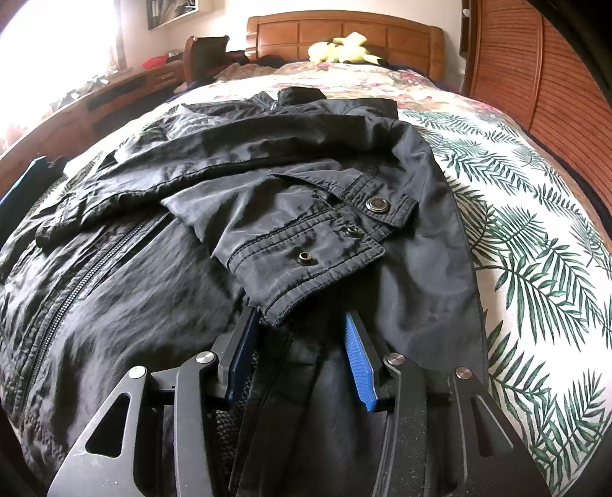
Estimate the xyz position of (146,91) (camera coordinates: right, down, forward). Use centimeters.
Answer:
(-103.0, -108.9, 104.2)

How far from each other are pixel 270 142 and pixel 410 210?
14.1 cm

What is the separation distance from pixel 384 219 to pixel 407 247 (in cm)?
2.5

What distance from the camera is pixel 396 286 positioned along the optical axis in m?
0.118

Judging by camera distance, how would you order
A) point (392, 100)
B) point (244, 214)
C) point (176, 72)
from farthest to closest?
point (176, 72) → point (392, 100) → point (244, 214)

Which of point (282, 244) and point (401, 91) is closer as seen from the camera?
point (282, 244)

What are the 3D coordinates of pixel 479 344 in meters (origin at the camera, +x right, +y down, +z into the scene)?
(0.091, 0.046, 0.087)

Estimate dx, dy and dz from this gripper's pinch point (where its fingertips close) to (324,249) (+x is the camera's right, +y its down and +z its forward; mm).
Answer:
(13, -39, 4)

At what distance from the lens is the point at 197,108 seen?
418 millimetres

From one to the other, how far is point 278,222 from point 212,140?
140 mm

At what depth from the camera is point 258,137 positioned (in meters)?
0.211

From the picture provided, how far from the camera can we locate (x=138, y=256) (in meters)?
0.138

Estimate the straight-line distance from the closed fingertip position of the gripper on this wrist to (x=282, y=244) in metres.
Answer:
0.043

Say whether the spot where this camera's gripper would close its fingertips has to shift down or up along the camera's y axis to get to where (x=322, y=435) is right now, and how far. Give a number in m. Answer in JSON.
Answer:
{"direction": "down", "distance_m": 0.037}

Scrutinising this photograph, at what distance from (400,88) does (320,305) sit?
1.033 meters

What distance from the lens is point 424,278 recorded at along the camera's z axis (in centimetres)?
12.0

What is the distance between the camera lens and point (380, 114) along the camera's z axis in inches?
9.39

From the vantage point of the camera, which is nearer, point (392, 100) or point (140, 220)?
point (140, 220)

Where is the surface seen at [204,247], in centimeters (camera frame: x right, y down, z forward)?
(-6.4, -0.4, 14.8)

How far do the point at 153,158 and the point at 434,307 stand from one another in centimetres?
29.7

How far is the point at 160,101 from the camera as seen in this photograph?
118.7 centimetres

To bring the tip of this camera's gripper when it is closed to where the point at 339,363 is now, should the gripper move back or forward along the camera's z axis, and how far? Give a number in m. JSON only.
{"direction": "back", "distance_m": 0.031}

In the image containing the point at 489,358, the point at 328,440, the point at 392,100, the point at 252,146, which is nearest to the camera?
the point at 328,440

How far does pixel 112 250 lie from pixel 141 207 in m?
0.055

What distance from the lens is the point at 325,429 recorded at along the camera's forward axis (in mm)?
76

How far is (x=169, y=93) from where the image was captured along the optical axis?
4.013ft
